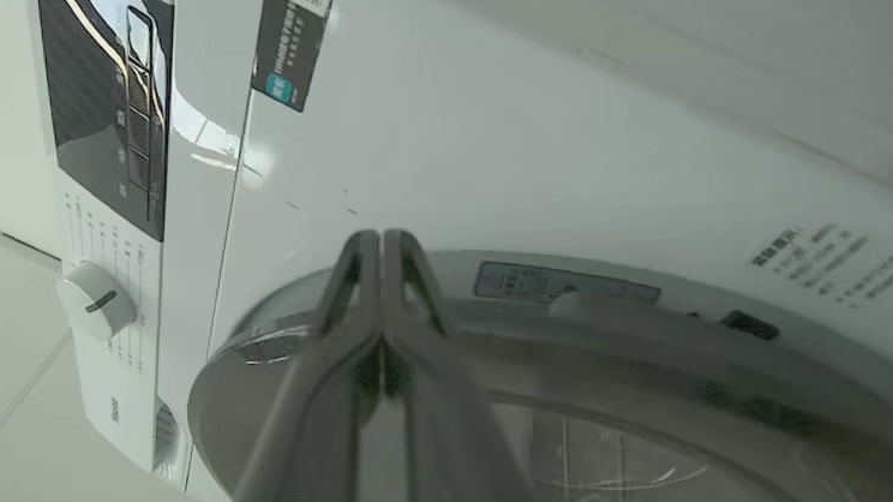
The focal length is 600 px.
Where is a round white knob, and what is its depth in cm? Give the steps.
Location: (99, 309)
Edges: (70, 271), (116, 333)
Size in pixels = √((116 - 70)² + (333 - 271)²) = 77 px
True size ≈ 5.2 cm
Depth = focal length × true size / size in pixels = 600 × 5.2 / 77 = 40.5 cm
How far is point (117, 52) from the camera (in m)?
0.274
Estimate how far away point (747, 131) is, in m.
0.199
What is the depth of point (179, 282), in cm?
37.1
